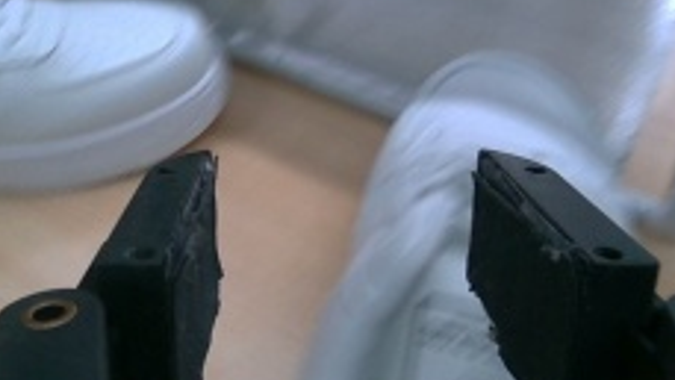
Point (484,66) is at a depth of 28.1 cm.
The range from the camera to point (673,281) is 28.1 cm.
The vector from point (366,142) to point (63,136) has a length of 14.8 cm.
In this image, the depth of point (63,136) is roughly 27.9 cm.
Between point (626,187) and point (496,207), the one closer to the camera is point (496,207).
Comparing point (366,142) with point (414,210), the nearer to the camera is point (414,210).
